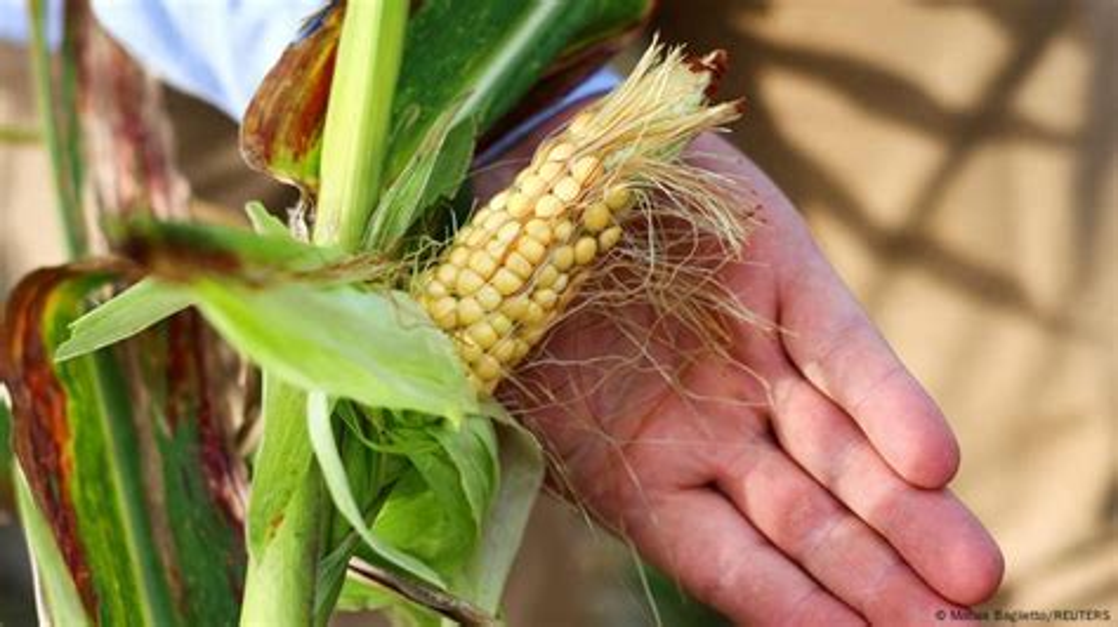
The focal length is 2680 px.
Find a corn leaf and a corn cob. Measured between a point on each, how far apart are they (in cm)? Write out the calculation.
Corn leaf: pixel (343, 342), depth ≈ 70.6 cm
Corn cob: pixel (564, 213), depth ≈ 80.0 cm
Offset in the image plane ≈ 7.0 cm
Depth offset = 80.0 - 70.6 = 9.4 cm
Straight-line distance = sqrt(offset in the image plane^2 + depth offset^2) = sqrt(7.0^2 + 9.4^2) = 11.7 cm
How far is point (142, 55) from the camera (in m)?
1.130
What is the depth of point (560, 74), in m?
0.935
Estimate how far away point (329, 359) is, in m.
0.699
